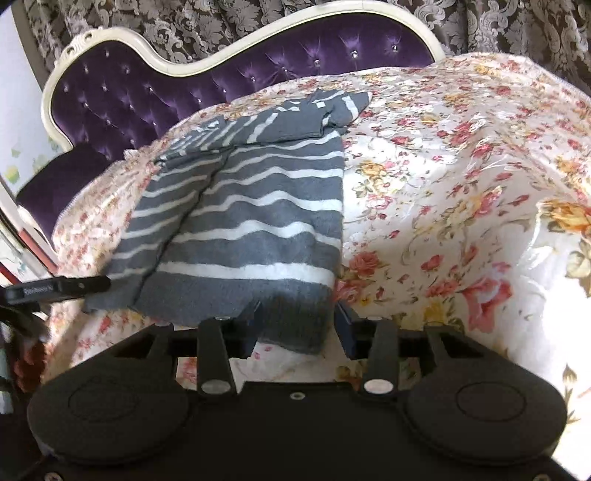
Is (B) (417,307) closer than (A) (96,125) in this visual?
Yes

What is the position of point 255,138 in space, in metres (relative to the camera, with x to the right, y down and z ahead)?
(-0.059, -0.138, 0.355)

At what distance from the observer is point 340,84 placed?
1.640 feet

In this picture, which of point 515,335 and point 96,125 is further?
point 96,125

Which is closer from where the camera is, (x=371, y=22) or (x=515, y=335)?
(x=515, y=335)

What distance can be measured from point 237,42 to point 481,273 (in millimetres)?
794

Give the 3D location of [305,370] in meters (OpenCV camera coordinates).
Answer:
(0.004, 0.074, 0.146)

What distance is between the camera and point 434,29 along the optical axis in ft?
1.555

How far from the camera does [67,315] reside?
10.90 inches

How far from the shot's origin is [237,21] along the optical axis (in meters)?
0.567

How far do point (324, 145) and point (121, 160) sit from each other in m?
0.784

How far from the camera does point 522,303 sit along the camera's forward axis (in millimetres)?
68

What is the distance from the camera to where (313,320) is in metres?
0.165

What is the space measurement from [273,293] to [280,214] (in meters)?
0.076

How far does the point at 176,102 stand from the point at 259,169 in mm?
652

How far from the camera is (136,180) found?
46.3 centimetres

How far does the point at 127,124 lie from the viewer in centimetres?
74.2
